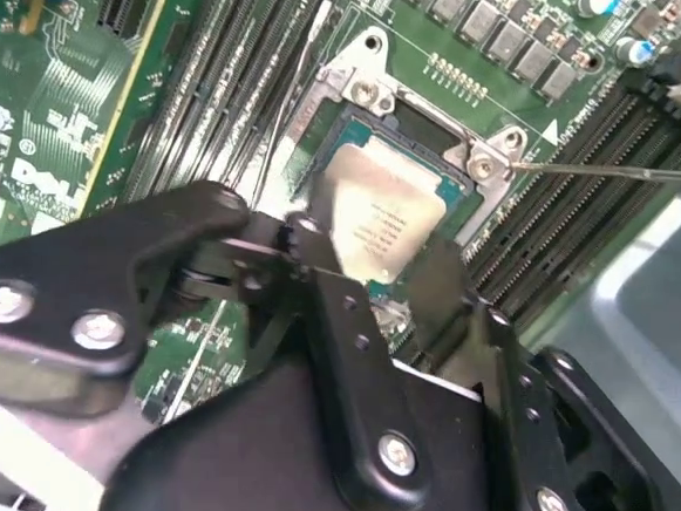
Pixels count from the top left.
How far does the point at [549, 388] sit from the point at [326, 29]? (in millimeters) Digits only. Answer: 118
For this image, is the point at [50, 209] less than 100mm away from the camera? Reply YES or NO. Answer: NO
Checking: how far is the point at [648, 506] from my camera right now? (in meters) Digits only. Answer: 0.081
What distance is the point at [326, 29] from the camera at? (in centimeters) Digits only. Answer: 14.1
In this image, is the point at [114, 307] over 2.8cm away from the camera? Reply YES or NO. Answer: YES
